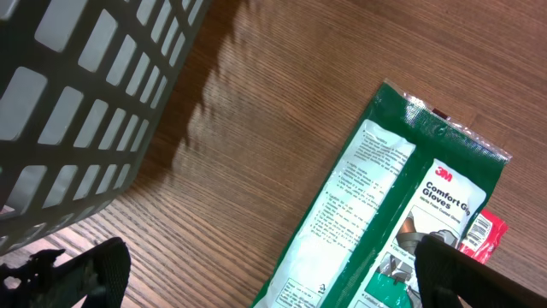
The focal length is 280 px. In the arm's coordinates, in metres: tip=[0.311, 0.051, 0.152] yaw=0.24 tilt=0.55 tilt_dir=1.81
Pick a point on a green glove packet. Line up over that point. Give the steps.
Green glove packet: pixel (385, 213)
Spot straight below the gripper: (272, 206)
Error right in the picture ≈ 0.100 m
Error up in the picture ≈ -0.004 m
Picture right, in the arm's axes = (cos(yaw), sin(yaw)) = (cos(0.24), sin(0.24)) = (0.971, 0.238)
Picture up, in the arm's axes = (-sin(yaw), cos(yaw)) = (-0.238, 0.971)
Move = error right × picture right + error up × picture up = 0.100 × (0.971, 0.238) + (-0.004) × (-0.238, 0.971) = (0.098, 0.020) m
Goal = tip + move = (0.311, 0.051) + (0.098, 0.020) = (0.409, 0.071) m
Distance to move = √(0.098² + 0.020²) = 0.100 m
Already lined up (within 0.02 m)? 0.100 ≥ 0.02, so no
